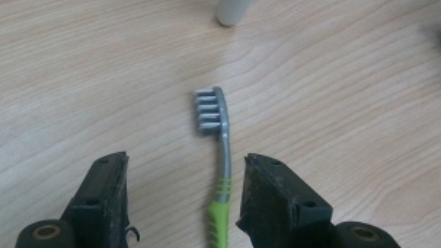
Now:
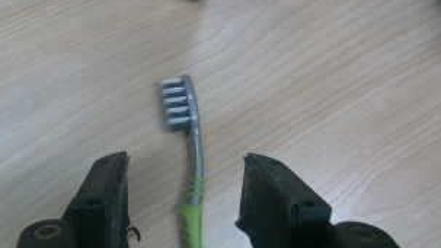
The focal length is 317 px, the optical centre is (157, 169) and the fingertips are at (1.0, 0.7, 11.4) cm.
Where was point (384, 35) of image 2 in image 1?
[392, 69]
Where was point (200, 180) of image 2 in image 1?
[227, 180]
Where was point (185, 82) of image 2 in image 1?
[217, 92]
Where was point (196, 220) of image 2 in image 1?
[224, 217]
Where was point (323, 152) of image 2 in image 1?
[339, 166]
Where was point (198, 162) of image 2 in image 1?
[226, 164]
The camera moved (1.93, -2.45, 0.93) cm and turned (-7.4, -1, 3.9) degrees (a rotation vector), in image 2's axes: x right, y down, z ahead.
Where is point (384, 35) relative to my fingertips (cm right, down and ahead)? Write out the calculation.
In image 1: (392, 69)
Lens distortion: small
Corrected for the turn = (392, 69) rotated by (7.4, 1, -3.9) degrees = (405, 3)
Disparity in y = 3 - 35 = -32 px
Pixels from centre = 3 - 169 = -166 px
Depth = (focal length · move down - pixels from centre · move ahead) / disparity = (317 · (-2.45) - (-166) · 0.93) / (-32) = (-776.65 - (-154.38)) / (-32) = -622.27 / (-32) = 19.4 cm
Right of the camera ≈ 14.1 cm
Down from the camera ≈ -8.3 cm
From the fingertips = (right, down, depth) - fingertips = (14.1, -8.3, 19.4) - (1.0, 0.7, 11.4) = (13.1, -9.0, 8.0) cm
Between the fingers? no
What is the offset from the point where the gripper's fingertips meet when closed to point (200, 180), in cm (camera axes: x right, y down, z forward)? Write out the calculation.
In image 1: (227, 180)
Lens distortion: small
Corrected for the turn = (227, 180) rotated by (7.4, 1, -3.9) degrees = (232, 134)
Disparity in y = 134 - 180 = -46 px
Pixels from centre = 134 - 169 = -35 px
Depth = (focal length · move down - pixels from centre · move ahead) / disparity = (317 · (-2.45) - (-35) · 0.93) / (-46) = (-776.65 - (-32.55)) / (-46) = -744.1 / (-46) = 16.2 cm
Right of the camera = (x - centre x) · depth / focal length = (200 - 157) · 16.2 / 317 = 2.2 cm
Down from the camera = (y - centre y) · depth / focal length = (180 - 169) · 16.2 / 317 = 0.6 cm
From the fingertips = (right, down, depth) - fingertips = (2.2, 0.6, 16.2) - (1.0, 0.7, 11.4) = (1.2, -0.1, 4.8) cm
Between the fingers? no
